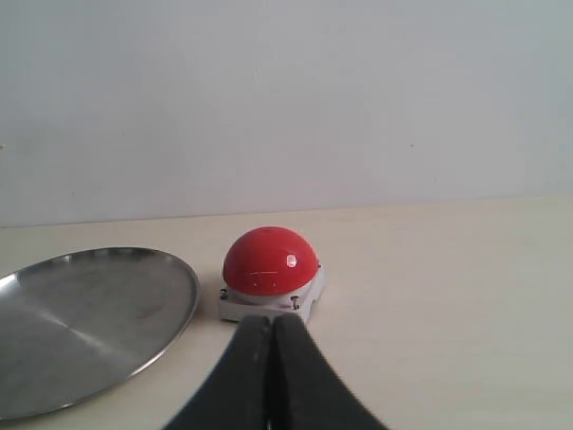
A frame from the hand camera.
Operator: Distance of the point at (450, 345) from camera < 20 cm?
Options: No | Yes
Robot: No
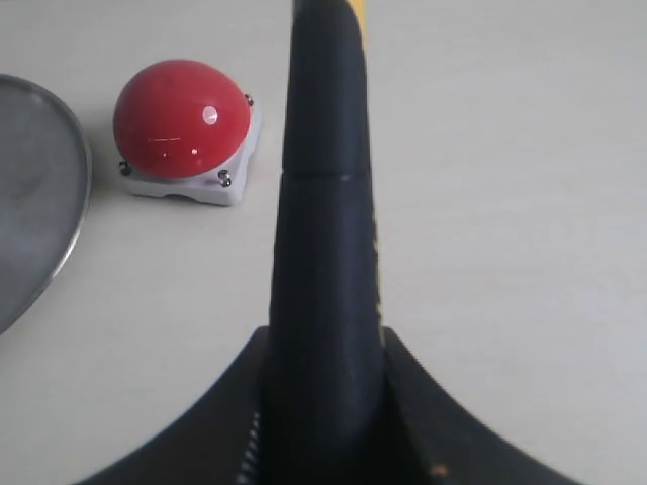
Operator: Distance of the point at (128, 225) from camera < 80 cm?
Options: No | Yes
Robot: Yes
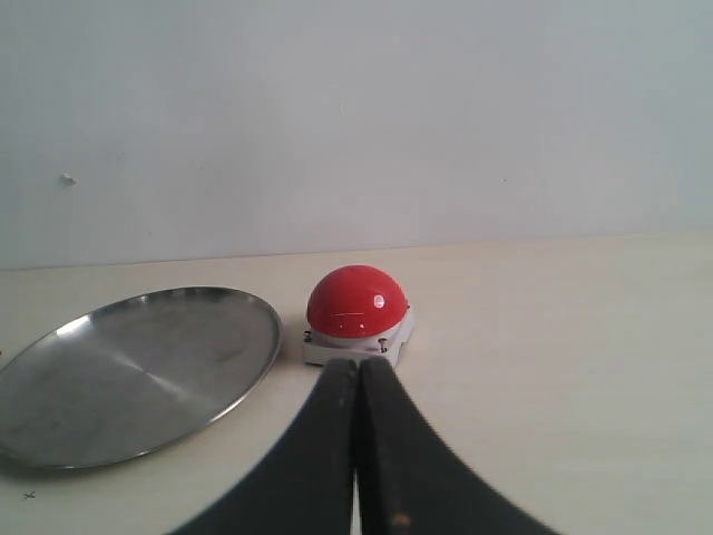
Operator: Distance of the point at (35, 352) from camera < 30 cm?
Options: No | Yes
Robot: No
